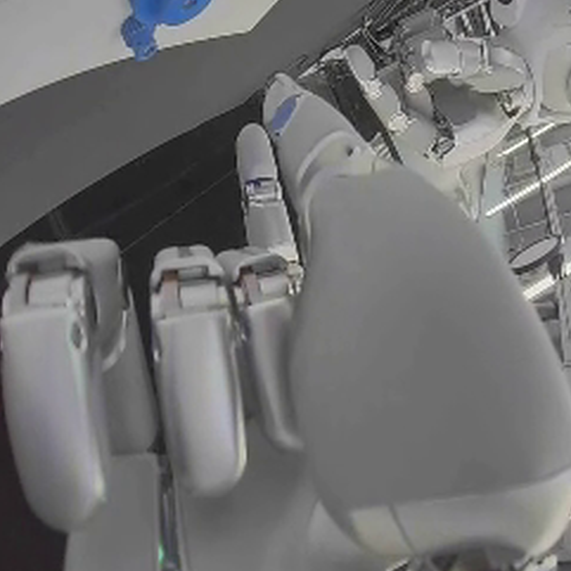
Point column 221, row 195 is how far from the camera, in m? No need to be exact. 0.92 metres
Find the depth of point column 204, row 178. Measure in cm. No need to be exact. 90 centimetres
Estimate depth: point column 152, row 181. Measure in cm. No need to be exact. 81 centimetres
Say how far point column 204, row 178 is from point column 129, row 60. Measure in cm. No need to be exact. 69 centimetres
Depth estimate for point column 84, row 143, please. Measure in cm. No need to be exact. 30 centimetres
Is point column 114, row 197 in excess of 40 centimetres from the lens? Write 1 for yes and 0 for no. 1
